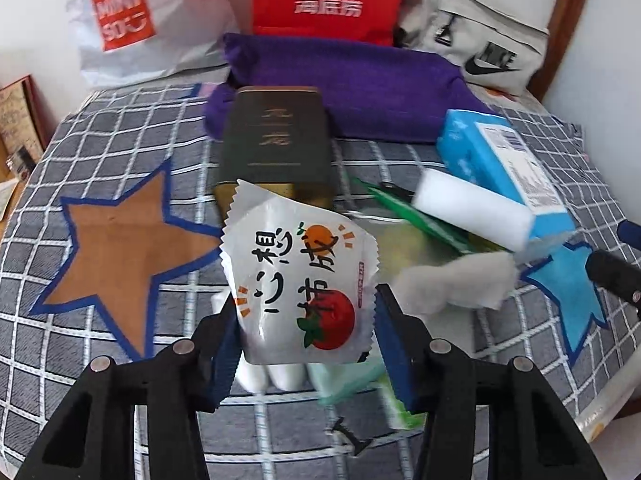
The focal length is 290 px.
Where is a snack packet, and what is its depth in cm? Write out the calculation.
Location: (301, 267)
Opposite edges: (291, 363), (303, 203)
Span in the image = sqrt((303 - 291)^2 + (363 - 203)^2) = 160 px
Real span: about 6.0 cm
Distance = focal length * real span / span in the image = 290 * 6.0 / 160 = 10.9 cm
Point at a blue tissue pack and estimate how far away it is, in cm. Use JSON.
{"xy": [481, 148], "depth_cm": 23.0}
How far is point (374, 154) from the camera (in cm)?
28.9
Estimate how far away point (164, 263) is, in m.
0.198
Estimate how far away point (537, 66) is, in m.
0.411
